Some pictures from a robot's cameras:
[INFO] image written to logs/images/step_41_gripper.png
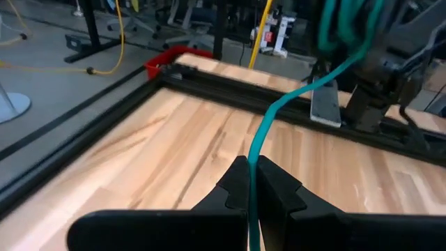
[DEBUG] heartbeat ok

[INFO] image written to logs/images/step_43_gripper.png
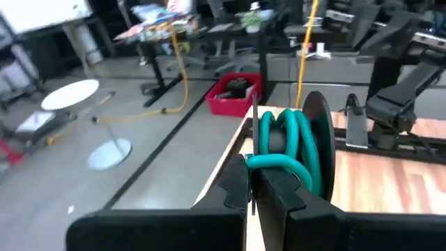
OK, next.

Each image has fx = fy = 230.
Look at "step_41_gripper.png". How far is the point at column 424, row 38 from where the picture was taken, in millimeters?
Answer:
approx. 283 millimetres
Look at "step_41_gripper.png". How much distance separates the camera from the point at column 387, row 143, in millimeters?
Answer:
approx. 359 millimetres
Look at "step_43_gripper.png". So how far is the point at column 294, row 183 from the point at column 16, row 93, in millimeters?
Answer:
approx. 4676 millimetres
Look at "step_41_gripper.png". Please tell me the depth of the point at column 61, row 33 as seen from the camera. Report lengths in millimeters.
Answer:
approx. 2753 millimetres
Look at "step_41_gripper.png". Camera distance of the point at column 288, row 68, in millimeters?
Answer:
approx. 2594 millimetres
